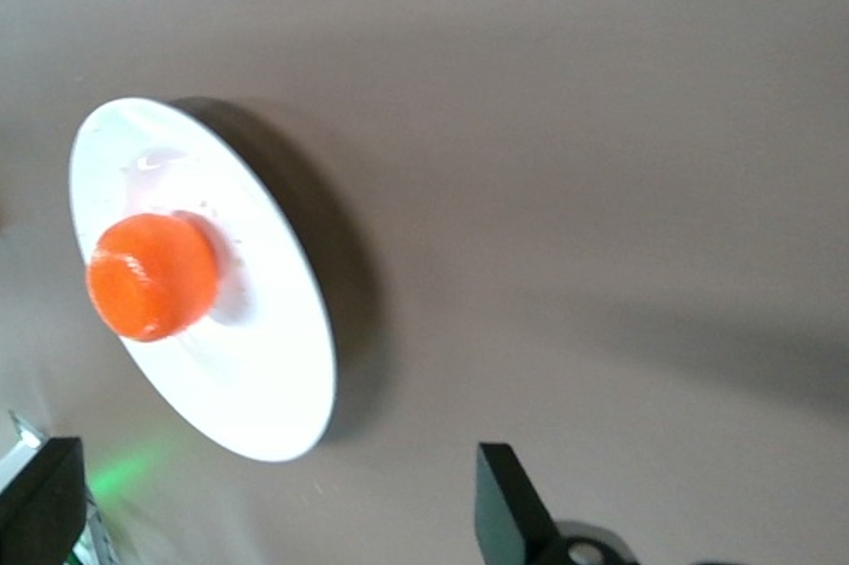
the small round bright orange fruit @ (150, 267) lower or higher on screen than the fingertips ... higher
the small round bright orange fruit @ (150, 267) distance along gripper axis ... 7.3 inches
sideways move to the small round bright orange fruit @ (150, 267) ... 3.2 inches left
